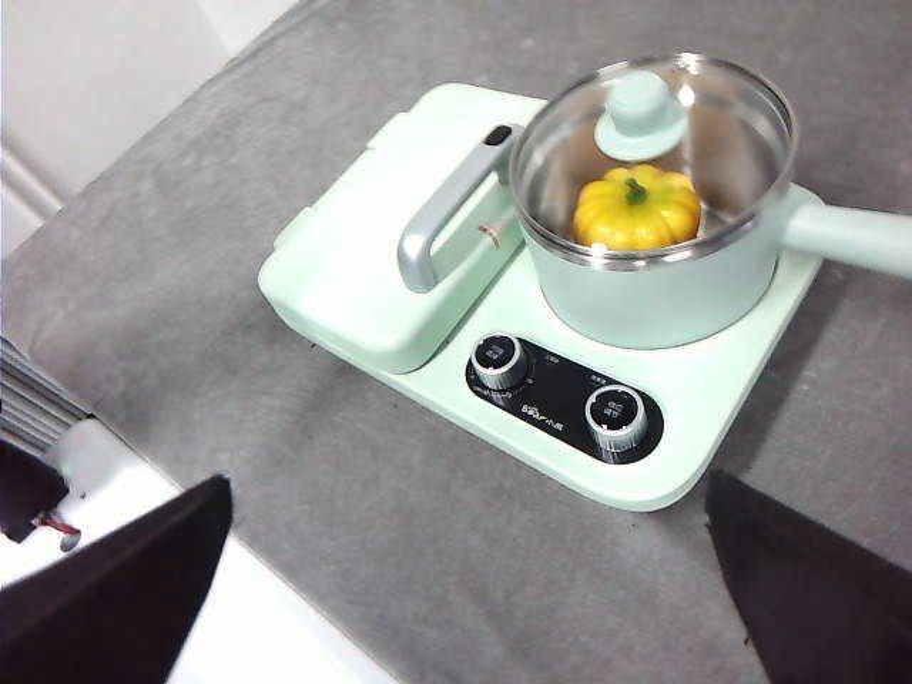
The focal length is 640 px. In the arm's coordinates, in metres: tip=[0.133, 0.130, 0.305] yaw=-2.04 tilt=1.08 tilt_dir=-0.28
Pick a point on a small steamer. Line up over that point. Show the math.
Small steamer: at (669, 287)
Going straight down, the gripper lands: below the picture
Gap right in the picture ≈ 0.057 m
Gap up in the picture ≈ 0.188 m
Picture right, in the arm's axes = (cos(yaw), sin(yaw)) = (cos(-2.04), sin(-2.04)) = (-0.452, -0.892)
Picture up, in the arm's axes = (-sin(yaw), cos(yaw)) = (0.892, -0.452)
Move = gap right × picture right + gap up × picture up = 0.057 × (-0.452, -0.892) + 0.188 × (0.892, -0.452) = (0.142, -0.136) m
Goal = tip + move = (0.133, 0.130) + (0.142, -0.136) = (0.275, -0.006) m
Length of the move = √(0.142² + (-0.136)²) = 0.197 m
Lined up to begin with (within 0.02 m)? 0.197 ≥ 0.02, so no
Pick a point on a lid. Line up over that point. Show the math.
Lid: at (647, 121)
Going straight down, the gripper lands: below the picture
Gap right in the picture ≈ 0.063 m
Gap up in the picture ≈ 0.249 m
Picture right, in the arm's axes = (cos(yaw), sin(yaw)) = (cos(-2.04), sin(-2.04)) = (-0.452, -0.892)
Picture up, in the arm's axes = (-sin(yaw), cos(yaw)) = (0.892, -0.452)
Move = gap right × picture right + gap up × picture up = 0.063 × (-0.452, -0.892) + 0.249 × (0.892, -0.452) = (0.194, -0.169) m
Goal = tip + move = (0.133, 0.130) + (0.194, -0.169) = (0.327, -0.039) m
Length of the move = √(0.194² + (-0.169)²) = 0.257 m
Lined up to begin with (within 0.02 m)? 0.257 ≥ 0.02, so no
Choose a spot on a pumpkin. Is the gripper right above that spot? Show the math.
Pumpkin: at (639, 208)
Going straight down, the gripper lands: below the picture
Gap right in the picture ≈ 0.052 m
Gap up in the picture ≈ 0.262 m
Picture right, in the arm's axes = (cos(yaw), sin(yaw)) = (cos(-2.04), sin(-2.04)) = (-0.452, -0.892)
Picture up, in the arm's axes = (-sin(yaw), cos(yaw)) = (0.892, -0.452)
Move = gap right × picture right + gap up × picture up = 0.052 × (-0.452, -0.892) + 0.262 × (0.892, -0.452) = (0.210, -0.165) m
Goal = tip + move = (0.133, 0.130) + (0.210, -0.165) = (0.343, -0.035) m
Length of the move = √(0.210² + (-0.165)²) = 0.267 m
Lined up (within 0.02 m)? 0.267 ≥ 0.02, so no
